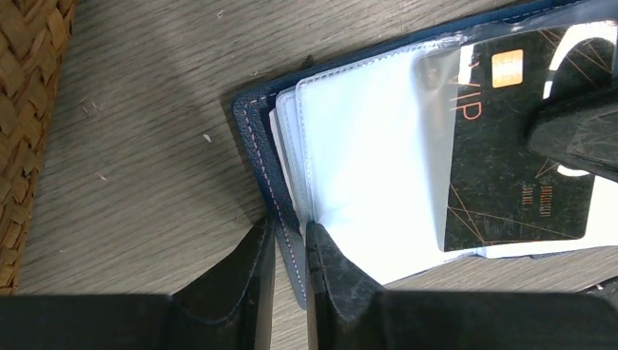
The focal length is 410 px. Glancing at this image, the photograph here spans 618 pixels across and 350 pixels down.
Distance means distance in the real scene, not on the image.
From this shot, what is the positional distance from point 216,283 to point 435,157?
0.09m

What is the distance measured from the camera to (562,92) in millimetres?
132

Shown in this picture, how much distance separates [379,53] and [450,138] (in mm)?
39

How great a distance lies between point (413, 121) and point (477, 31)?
0.107ft

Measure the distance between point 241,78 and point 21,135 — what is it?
59mm

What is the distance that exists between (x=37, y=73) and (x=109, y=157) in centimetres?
4.8

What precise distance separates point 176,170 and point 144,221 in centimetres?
2.3

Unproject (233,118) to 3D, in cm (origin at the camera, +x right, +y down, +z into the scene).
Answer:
(-2.3, -1.7, 12.5)

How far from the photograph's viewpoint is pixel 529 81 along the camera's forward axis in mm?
130

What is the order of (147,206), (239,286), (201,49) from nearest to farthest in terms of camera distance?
(239,286), (201,49), (147,206)

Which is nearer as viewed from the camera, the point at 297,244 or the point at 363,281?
the point at 363,281

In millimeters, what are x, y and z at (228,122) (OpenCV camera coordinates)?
(-25, -16, 126)

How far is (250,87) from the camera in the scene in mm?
121

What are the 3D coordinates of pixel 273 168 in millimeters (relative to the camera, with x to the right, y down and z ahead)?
(-12, -2, 136)

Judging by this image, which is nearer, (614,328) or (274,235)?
(614,328)

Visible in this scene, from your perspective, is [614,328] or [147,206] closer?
[614,328]

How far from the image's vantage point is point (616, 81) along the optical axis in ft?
0.41

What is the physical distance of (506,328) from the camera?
3.2cm

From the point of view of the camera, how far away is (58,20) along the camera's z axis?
0.08 m

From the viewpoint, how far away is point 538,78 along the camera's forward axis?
0.425 ft

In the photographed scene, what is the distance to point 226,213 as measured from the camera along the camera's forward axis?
0.14m

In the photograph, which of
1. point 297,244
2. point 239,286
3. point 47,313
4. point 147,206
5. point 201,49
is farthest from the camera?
point 297,244

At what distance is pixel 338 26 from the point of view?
0.390 ft
